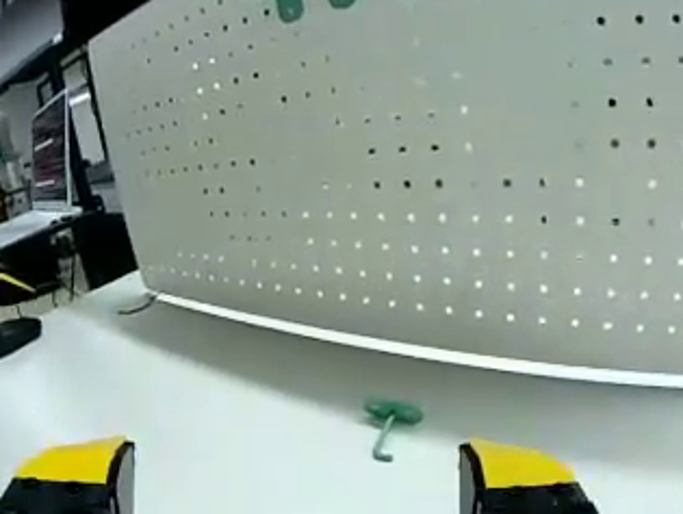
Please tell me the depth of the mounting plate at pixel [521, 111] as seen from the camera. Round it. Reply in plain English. About 28 cm from the camera.
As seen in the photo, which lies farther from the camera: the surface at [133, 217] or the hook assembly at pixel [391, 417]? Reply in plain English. The surface at [133, 217] lies farther out.
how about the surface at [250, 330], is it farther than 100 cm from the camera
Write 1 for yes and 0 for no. 0
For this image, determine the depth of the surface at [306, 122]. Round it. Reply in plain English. Around 37 cm.
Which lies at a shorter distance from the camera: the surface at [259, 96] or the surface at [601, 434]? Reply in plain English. The surface at [601, 434], it seems.
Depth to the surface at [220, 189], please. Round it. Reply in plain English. Close to 46 cm.
